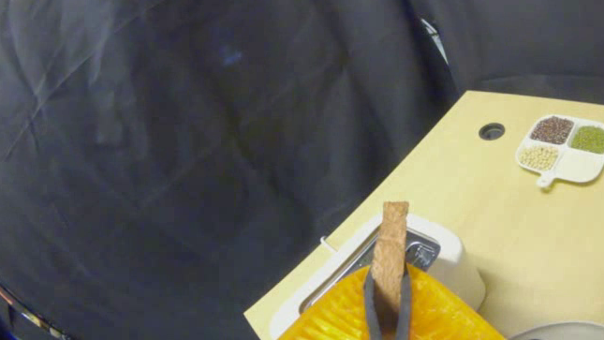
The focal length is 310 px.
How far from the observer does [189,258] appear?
735 mm

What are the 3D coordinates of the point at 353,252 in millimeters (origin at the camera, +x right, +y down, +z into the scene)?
(48, 96, 299)

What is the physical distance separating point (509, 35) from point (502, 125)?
27.4 centimetres

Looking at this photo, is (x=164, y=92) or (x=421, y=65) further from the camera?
(x=421, y=65)

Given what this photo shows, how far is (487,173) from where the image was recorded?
1.470 feet

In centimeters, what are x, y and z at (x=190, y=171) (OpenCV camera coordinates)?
(-26.2, 0.8, 68.4)

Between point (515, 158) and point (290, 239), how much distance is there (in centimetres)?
60.3

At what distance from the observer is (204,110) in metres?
0.66

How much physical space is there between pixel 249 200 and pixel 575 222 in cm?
67.7

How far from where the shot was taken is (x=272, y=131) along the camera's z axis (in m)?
0.73

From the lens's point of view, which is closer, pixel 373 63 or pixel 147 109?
pixel 147 109

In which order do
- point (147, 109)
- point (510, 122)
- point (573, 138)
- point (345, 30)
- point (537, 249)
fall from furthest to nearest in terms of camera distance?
point (345, 30), point (147, 109), point (510, 122), point (573, 138), point (537, 249)

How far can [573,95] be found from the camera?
48.4cm

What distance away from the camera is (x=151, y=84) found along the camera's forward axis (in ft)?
1.96

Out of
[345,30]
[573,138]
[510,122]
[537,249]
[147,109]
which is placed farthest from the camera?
[345,30]

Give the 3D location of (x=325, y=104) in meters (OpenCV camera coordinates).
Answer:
(0.054, -0.187, 0.752)

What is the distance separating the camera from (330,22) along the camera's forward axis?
27.00 inches

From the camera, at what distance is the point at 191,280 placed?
75.2 centimetres

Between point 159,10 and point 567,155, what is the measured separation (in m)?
0.86

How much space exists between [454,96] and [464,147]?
0.37 meters

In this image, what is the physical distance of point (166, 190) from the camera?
67.5 cm

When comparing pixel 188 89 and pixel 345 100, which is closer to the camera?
pixel 188 89

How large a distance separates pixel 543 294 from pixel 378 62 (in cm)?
70.7
